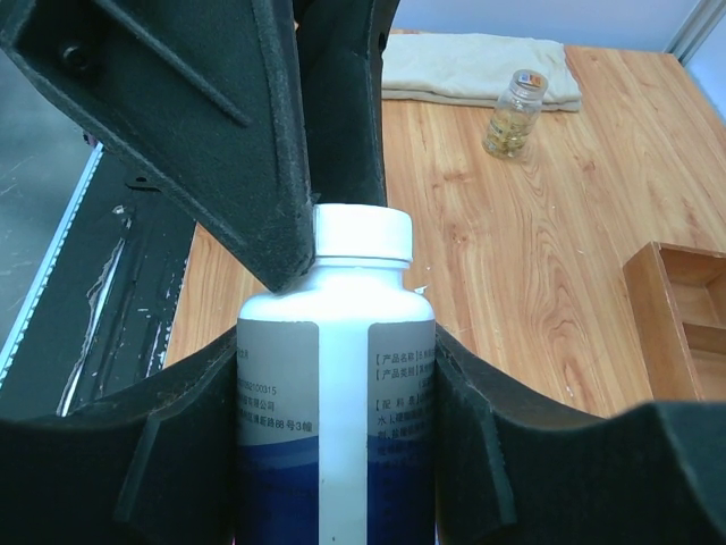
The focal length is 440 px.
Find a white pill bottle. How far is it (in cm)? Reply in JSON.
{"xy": [336, 351], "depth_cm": 8.9}
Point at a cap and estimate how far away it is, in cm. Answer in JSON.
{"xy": [348, 229], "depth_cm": 9.8}
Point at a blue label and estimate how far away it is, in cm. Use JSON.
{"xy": [278, 474], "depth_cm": 9.0}
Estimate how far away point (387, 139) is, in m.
0.544
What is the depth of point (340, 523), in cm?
8.8
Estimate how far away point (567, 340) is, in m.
0.415
